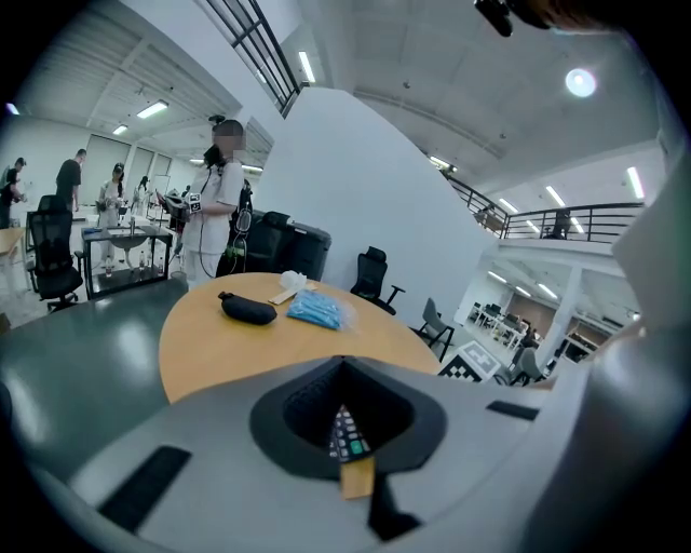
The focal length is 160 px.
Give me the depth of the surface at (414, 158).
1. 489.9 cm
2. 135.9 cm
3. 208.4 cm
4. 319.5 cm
3. 208.4 cm
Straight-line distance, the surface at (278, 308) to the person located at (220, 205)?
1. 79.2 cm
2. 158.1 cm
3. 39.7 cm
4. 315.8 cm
1. 79.2 cm
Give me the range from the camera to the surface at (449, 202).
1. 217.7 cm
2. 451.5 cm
1. 217.7 cm
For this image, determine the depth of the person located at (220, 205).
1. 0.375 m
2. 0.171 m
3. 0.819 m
3. 0.819 m
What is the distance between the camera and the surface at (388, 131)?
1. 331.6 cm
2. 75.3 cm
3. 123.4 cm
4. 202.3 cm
4. 202.3 cm
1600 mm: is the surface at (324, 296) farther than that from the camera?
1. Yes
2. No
2. No
